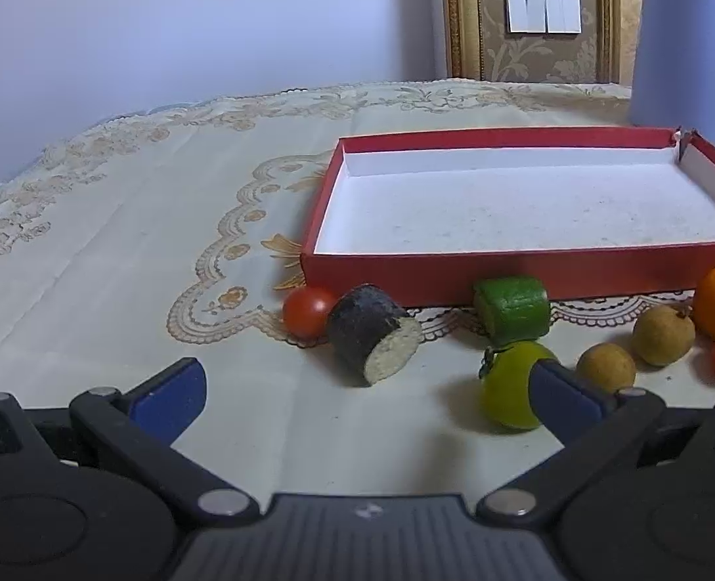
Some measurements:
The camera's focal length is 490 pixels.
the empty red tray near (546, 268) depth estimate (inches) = 9.1
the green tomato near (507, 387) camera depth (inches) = 6.8
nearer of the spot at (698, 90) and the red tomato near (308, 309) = red tomato near (308, 309)
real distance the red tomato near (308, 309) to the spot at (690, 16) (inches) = 18.9
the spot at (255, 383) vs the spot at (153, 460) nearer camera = spot at (153, 460)
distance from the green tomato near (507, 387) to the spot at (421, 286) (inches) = 3.3
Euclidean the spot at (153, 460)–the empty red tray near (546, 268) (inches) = 8.2
